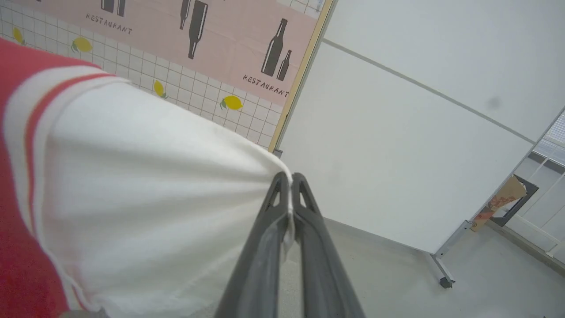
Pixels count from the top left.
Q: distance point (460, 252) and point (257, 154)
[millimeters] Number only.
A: 2002
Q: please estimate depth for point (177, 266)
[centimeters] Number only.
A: 12.8
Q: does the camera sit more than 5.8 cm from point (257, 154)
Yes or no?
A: yes
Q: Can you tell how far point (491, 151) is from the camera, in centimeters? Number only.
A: 98.9
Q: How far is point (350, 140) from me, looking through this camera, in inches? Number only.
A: 41.3
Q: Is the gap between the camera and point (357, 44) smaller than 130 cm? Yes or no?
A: yes
